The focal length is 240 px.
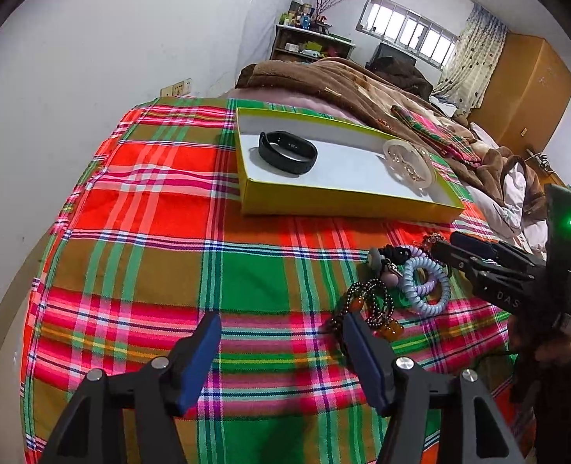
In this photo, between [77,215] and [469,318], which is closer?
[77,215]

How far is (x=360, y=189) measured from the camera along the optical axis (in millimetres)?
253

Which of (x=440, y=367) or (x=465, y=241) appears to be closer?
(x=440, y=367)

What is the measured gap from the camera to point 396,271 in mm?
171

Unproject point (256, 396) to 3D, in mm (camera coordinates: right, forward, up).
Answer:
(-15, 106, -87)

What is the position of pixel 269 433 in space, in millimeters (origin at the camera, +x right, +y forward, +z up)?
(-8, 92, -103)

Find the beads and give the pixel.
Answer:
[366, 301]

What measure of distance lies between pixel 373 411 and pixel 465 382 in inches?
3.25

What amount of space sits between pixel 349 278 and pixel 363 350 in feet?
0.310

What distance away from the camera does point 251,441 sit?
0.087 m

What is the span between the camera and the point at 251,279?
6.09 inches

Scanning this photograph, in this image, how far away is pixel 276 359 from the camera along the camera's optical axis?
0.124 meters

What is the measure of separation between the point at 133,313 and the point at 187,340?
6.3 cm

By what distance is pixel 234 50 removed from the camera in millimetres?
1281

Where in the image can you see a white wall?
(70,63)

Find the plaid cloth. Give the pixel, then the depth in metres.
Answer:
(168,203), 0.176 metres

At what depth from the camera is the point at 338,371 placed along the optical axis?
0.415ft

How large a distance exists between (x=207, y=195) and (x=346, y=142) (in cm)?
22.0

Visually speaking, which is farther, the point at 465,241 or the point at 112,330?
the point at 465,241

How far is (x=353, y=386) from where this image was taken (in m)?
0.119

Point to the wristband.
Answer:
(287, 153)
